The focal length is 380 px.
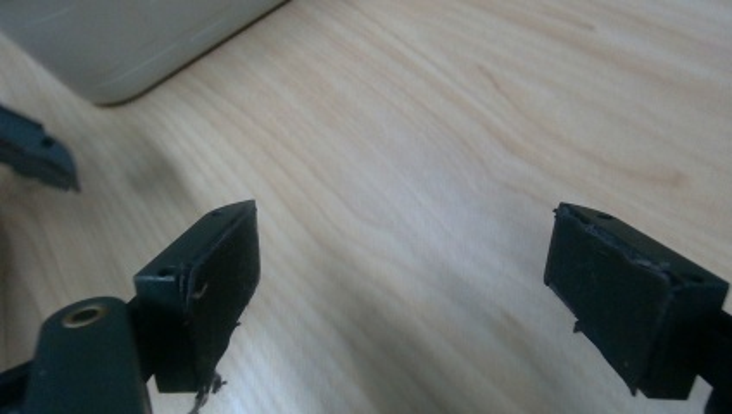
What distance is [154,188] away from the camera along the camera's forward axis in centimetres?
17.4

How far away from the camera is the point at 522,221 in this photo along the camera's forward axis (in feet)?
0.462

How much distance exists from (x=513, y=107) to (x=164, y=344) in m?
0.162

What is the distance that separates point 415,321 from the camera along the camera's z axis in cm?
12.8

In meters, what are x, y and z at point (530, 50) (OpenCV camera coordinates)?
(0.084, -0.079, 0.187)

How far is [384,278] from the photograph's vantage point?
0.137m

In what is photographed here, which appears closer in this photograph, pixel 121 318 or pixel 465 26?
pixel 121 318

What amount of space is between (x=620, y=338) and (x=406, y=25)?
191mm

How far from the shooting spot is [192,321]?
6.6 centimetres

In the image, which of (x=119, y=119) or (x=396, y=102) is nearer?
(x=396, y=102)

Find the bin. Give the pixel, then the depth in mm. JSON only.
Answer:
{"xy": [130, 43], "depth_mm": 188}

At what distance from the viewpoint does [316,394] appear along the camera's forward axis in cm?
12.1

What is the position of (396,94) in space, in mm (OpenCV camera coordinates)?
(16, -56, 184)

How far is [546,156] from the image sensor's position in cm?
15.4

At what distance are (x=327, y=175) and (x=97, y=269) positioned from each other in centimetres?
10.4

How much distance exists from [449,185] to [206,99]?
0.139m

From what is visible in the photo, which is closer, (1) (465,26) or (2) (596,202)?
(2) (596,202)

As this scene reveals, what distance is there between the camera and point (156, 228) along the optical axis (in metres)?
0.163
